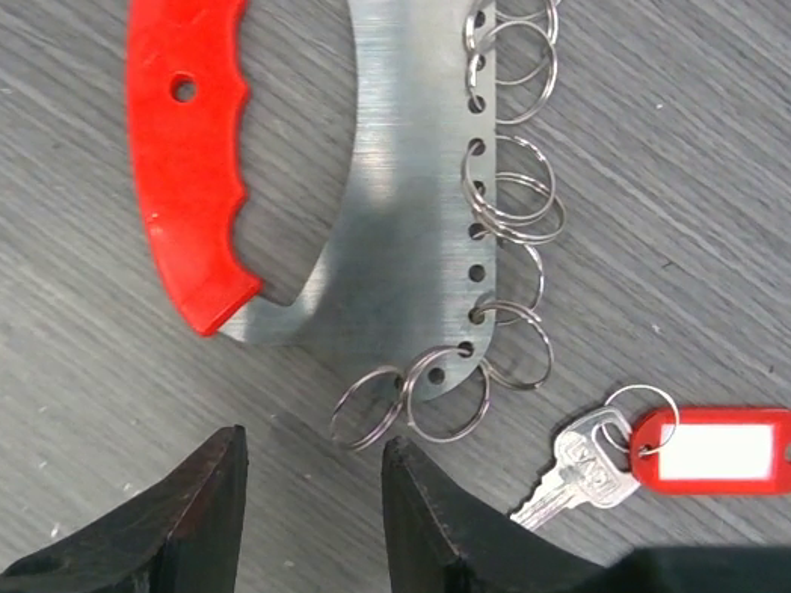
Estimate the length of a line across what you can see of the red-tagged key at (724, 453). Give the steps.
Physical span ≈ 2.2 cm
Edge pixels: (724, 408), (724, 494)
Span in the image = 494 - 408 = 86 px
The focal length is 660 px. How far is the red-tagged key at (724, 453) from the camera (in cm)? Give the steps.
Distance from the camera = focal length · physical span / span in the image = 660 · 2.2 / 86 = 16.9 cm
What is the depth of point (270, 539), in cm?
16.9
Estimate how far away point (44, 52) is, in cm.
16.0
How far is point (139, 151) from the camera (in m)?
0.16
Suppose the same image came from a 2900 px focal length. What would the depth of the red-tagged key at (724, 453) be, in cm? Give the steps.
Distance from the camera = focal length · physical span / span in the image = 2900 · 2.2 / 86 = 74.2 cm
